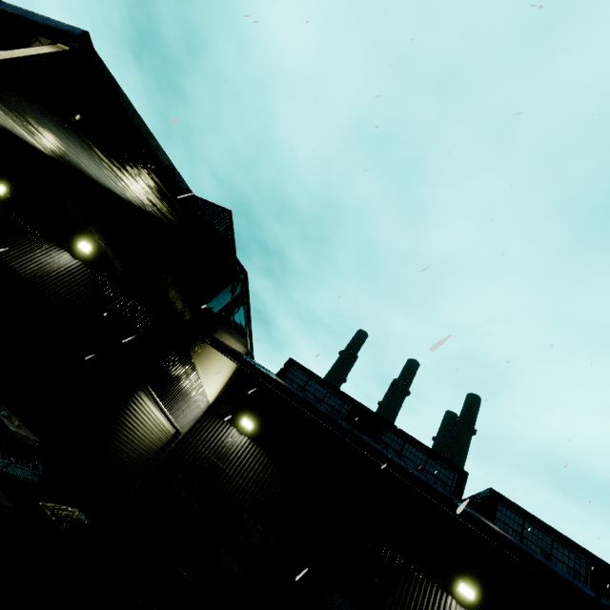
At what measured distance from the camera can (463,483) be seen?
1485 centimetres

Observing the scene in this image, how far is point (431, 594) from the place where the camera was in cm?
995

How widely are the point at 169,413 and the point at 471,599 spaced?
11.6 metres

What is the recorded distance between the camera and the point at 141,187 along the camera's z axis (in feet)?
25.1

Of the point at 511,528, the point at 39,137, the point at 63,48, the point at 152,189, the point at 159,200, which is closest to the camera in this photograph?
the point at 63,48

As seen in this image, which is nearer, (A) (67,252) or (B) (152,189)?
(B) (152,189)

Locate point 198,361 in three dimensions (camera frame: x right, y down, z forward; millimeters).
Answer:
(-3620, 1932, 10391)

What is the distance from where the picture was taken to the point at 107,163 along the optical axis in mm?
7590

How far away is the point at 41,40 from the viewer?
13.4 feet

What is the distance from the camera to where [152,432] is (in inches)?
413

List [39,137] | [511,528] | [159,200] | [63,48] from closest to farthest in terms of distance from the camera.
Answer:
[63,48]
[159,200]
[39,137]
[511,528]

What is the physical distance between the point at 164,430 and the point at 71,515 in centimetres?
980

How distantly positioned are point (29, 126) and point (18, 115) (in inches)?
15.5

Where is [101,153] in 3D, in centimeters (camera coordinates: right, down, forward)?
(-477, -354, 715)

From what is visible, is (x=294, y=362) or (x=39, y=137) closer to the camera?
(x=39, y=137)

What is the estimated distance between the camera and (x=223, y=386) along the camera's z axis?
13.3 metres

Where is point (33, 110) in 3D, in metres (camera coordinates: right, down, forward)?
(-6.47, -4.65, 7.28)

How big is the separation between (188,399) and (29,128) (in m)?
9.98

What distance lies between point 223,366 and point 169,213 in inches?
251

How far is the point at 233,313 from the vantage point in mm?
10766

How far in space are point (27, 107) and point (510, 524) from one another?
23.1 meters

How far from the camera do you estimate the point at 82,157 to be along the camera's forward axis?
8617mm

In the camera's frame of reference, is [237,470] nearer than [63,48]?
No
